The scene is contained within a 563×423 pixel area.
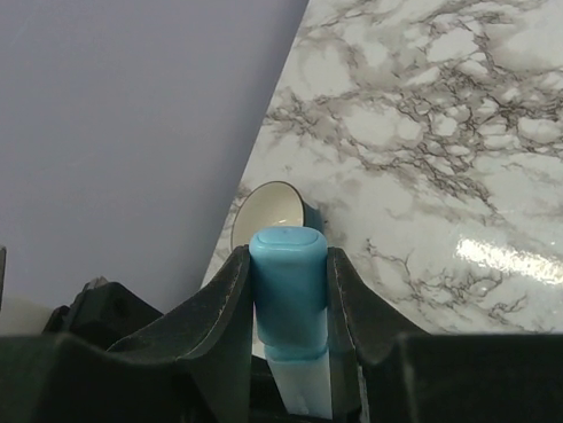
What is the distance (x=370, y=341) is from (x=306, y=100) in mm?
570

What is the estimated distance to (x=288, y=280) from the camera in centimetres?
13.4

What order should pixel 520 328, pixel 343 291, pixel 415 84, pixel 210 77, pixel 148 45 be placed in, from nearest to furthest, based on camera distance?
pixel 343 291 → pixel 520 328 → pixel 415 84 → pixel 148 45 → pixel 210 77

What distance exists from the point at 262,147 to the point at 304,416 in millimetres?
507

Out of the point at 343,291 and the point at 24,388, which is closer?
the point at 24,388

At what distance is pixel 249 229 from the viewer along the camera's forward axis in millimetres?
544

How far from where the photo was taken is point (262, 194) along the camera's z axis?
53.8cm

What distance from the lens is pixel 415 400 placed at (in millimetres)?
35

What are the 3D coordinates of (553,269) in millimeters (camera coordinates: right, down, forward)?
(224, 49, 356)

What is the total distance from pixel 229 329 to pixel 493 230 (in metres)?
0.369

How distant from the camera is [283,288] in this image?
136 mm

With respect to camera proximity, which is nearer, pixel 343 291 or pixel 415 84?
pixel 343 291

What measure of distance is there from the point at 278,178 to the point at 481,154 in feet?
0.896

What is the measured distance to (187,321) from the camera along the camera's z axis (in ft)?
0.294

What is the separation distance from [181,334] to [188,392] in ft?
0.067

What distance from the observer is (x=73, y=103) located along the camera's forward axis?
20.97 inches

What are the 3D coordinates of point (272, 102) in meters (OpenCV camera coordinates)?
(-0.013, -0.162, 0.668)

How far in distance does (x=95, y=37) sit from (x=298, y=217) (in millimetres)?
317

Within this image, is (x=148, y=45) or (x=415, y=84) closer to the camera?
(x=415, y=84)

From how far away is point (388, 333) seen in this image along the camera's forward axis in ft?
0.260

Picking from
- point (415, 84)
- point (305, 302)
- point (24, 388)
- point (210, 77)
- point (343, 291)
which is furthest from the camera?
point (210, 77)

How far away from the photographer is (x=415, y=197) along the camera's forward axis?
46.3cm

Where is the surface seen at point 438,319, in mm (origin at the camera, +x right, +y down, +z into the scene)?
(147, 100, 412)
